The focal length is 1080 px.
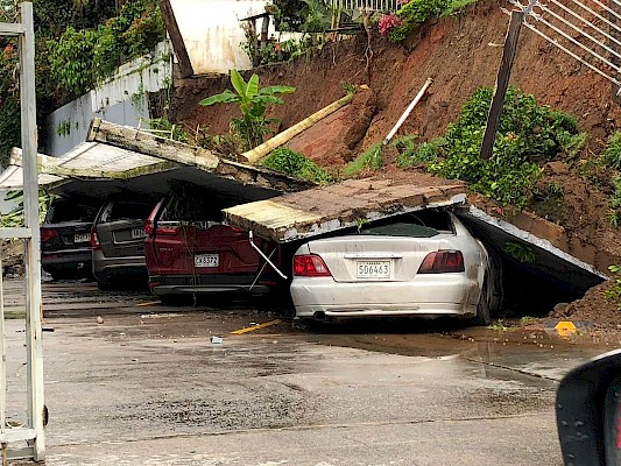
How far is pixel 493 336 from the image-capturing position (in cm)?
1056

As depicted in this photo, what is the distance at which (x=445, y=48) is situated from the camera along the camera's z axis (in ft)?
56.4

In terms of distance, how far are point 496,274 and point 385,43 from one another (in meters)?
8.28

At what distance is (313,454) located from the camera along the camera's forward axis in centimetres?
549

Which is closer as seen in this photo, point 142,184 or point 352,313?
point 352,313

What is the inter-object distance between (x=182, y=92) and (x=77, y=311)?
10.5 metres

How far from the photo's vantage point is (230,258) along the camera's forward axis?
44.4ft

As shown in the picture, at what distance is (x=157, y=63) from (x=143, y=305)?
37.0 feet

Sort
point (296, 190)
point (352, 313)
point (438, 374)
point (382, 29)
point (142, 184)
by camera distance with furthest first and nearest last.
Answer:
1. point (382, 29)
2. point (142, 184)
3. point (296, 190)
4. point (352, 313)
5. point (438, 374)

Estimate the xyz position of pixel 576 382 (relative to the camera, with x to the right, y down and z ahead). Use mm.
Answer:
(604, 340, 2446)

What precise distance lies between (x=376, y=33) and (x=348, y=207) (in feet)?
31.3

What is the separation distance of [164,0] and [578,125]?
1322 centimetres

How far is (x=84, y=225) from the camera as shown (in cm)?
1990

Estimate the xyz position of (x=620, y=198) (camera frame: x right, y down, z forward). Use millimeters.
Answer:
(3419, -379, 11869)

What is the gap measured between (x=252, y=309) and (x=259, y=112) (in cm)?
439

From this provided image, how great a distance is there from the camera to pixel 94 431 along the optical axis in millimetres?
6127

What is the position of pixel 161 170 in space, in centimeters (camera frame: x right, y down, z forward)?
(-184, -77, 1329)

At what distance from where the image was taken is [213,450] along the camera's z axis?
5.65 metres

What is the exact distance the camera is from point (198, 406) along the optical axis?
6.93 meters

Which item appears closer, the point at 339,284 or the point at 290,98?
the point at 339,284

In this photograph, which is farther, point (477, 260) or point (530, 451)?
point (477, 260)

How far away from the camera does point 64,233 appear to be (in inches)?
790

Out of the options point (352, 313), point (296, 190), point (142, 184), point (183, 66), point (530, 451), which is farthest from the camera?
point (183, 66)
